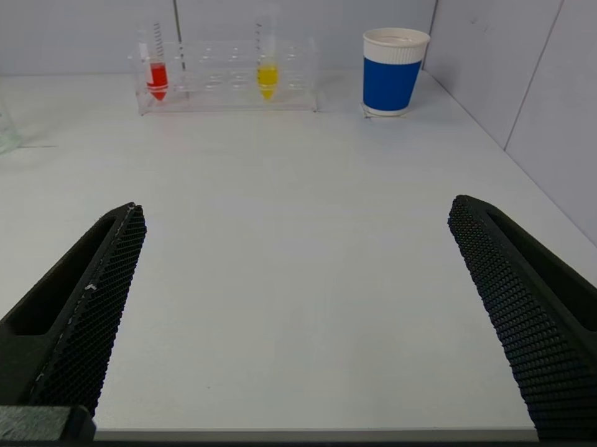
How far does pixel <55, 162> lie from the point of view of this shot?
41.3 cm
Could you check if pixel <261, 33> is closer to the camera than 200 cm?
yes
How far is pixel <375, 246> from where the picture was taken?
31.9 cm
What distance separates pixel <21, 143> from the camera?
45.0 cm
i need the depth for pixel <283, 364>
23.0 cm
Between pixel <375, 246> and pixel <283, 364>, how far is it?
12.7 cm
